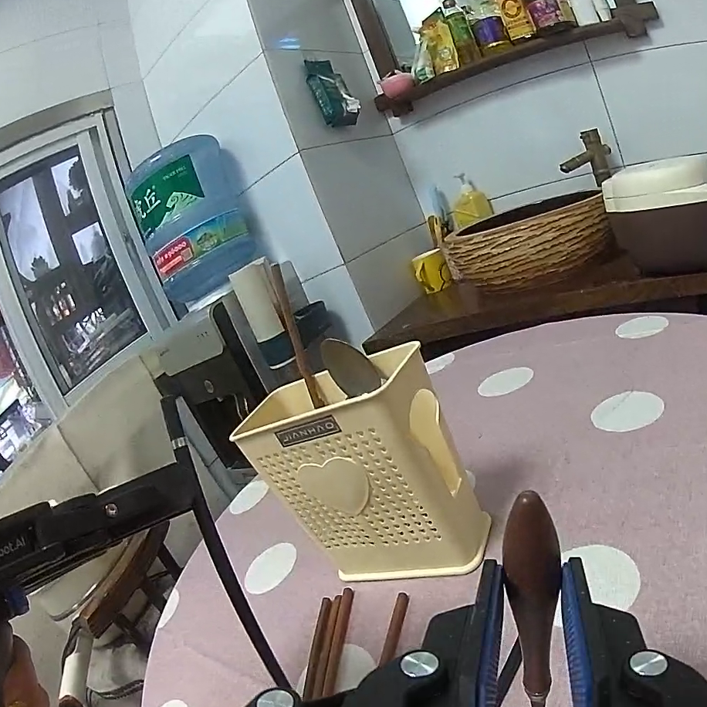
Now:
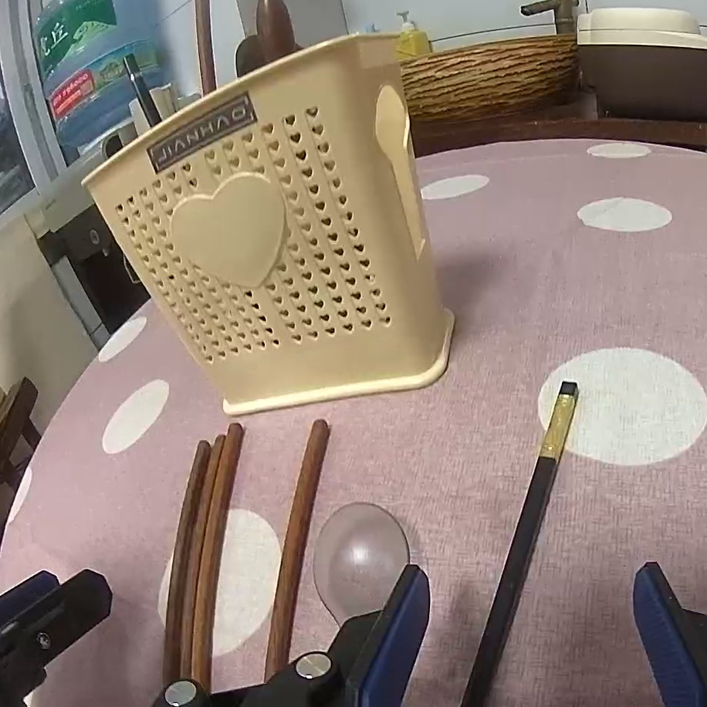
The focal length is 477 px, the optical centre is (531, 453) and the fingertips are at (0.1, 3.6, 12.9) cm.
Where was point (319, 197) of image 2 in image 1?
[386, 473]
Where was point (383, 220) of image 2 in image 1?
[425, 480]
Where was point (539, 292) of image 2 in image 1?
[550, 496]
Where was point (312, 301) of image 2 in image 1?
[392, 524]
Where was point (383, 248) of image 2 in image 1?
[429, 497]
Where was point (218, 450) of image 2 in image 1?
[336, 604]
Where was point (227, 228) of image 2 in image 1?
[334, 483]
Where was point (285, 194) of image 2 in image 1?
[365, 470]
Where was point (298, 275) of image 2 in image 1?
[381, 510]
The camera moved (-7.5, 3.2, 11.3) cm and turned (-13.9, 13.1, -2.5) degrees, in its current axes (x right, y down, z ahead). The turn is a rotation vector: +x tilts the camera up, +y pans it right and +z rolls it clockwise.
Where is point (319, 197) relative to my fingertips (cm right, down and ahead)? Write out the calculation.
Same point in image 1: (386, 473)
Lens distortion: too large to triangulate
Depth ≈ 13.9 cm
Right of the camera ≈ -7.6 cm
Down from the camera ≈ -9.1 cm
Offset = (right, down, depth) - fingertips = (-7.6, -9.1, 13.9) - (0.1, 3.6, 12.9) = (-7.7, -12.7, 1.0) cm
Between the fingers? no
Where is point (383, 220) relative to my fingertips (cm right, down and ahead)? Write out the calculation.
Same point in image 1: (425, 480)
Lens distortion: too large to triangulate
Depth ≈ 15.4 cm
Right of the camera ≈ -5.5 cm
Down from the camera ≈ -8.6 cm
Offset = (right, down, depth) - fingertips = (-5.5, -8.6, 15.4) - (0.1, 3.6, 12.9) = (-5.6, -12.2, 2.5) cm
Between the fingers? no
